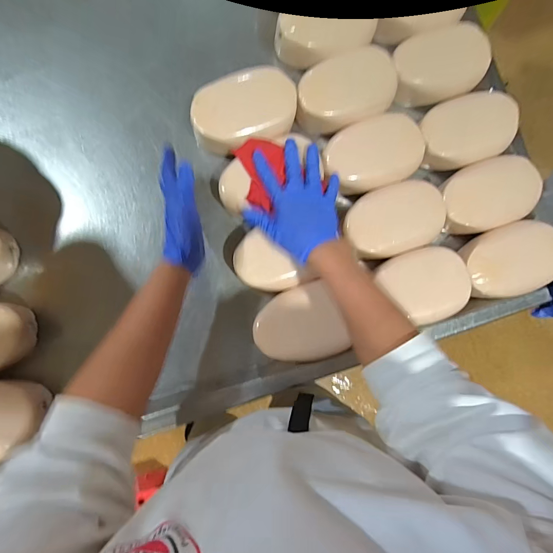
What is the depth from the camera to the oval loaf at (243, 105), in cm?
52.5
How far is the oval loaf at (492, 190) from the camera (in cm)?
55.0
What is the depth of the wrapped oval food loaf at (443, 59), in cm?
55.3
